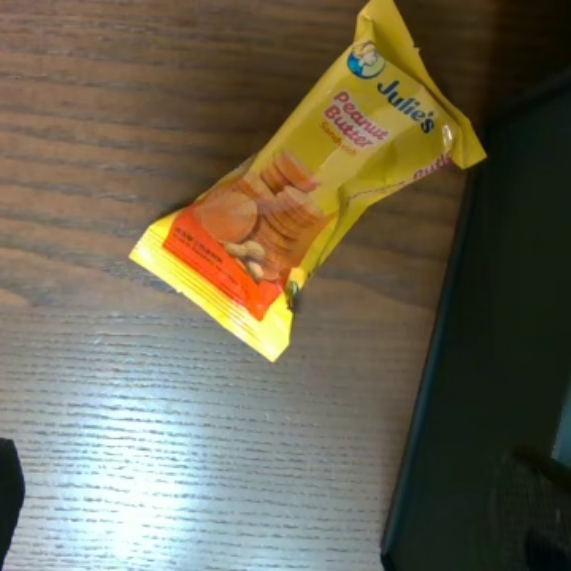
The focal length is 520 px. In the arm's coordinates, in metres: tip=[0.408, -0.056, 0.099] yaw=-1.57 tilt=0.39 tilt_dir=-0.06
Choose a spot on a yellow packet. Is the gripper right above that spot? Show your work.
Yellow packet: pixel (375, 129)
Where the gripper would land: (245, 353)
Gap right in the picture ≈ 0.040 m
Gap up in the picture ≈ 0.080 m
Picture right, in the arm's axes = (cos(yaw), sin(yaw)) = (cos(-1.57), sin(-1.57)) = (0.001, -1.000)
Picture up, in the arm's axes = (-sin(yaw), cos(yaw)) = (1.000, 0.001)
Move = gap right × picture right + gap up × picture up = 0.040 × (0.001, -1.000) + 0.080 × (1.000, 0.001) = (0.080, -0.040) m
Goal = tip + move = (0.408, -0.056) + (0.080, -0.040) = (0.488, -0.096) m
Length of the move = √(0.080² + (-0.040)²) = 0.089 m
Lined up (within 0.02 m)? 0.089 ≥ 0.02, so no
